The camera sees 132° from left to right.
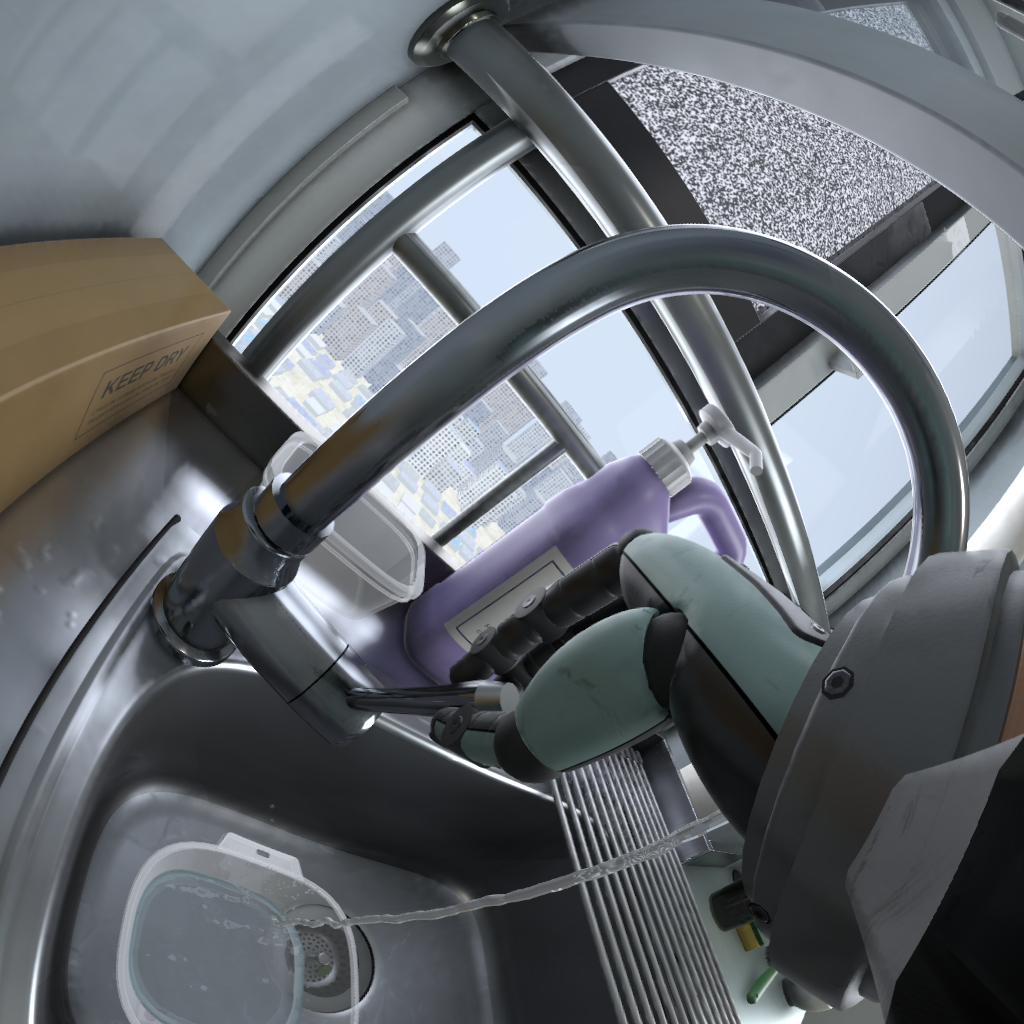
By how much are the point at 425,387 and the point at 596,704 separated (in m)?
0.102

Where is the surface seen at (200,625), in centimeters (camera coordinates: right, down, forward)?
(-13.5, 4.9, 15.5)

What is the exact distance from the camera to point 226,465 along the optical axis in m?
0.271

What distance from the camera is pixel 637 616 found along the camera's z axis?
7.8 cm

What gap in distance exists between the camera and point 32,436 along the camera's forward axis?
0.331 ft

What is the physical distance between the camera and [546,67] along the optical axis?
0.276m

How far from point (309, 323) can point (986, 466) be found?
4.274ft

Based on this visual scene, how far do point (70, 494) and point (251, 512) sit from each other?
0.404 feet

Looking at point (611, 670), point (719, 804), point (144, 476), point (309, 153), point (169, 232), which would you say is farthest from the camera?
point (309, 153)

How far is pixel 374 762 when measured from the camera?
27.1 cm

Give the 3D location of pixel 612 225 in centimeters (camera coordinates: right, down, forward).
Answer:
(8.5, -24.2, 31.4)

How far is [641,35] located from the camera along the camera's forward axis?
5.88 inches

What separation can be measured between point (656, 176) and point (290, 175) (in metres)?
0.370

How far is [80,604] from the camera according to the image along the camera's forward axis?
0.125 meters

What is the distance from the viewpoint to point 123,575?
15.3 centimetres

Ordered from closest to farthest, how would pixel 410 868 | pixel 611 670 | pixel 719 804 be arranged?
pixel 719 804 → pixel 611 670 → pixel 410 868

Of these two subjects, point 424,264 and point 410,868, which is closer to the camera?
point 424,264

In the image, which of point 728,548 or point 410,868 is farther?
point 410,868

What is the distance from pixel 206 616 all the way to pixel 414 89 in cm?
46.1

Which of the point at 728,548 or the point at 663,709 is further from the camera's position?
the point at 728,548

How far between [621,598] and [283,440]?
0.895 ft

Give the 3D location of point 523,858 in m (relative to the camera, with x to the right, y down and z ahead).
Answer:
(0.012, 0.373, 0.376)

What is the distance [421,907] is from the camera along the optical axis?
1.095 feet
